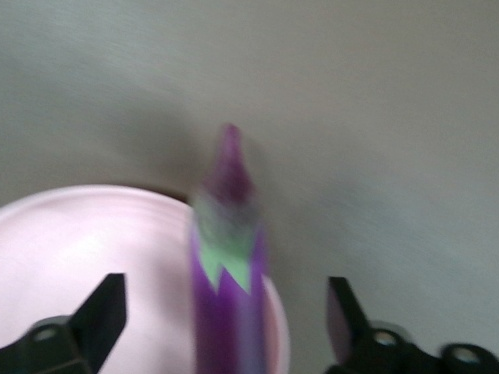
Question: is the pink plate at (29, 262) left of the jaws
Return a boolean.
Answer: True

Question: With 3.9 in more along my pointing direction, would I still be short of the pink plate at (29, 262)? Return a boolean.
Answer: False

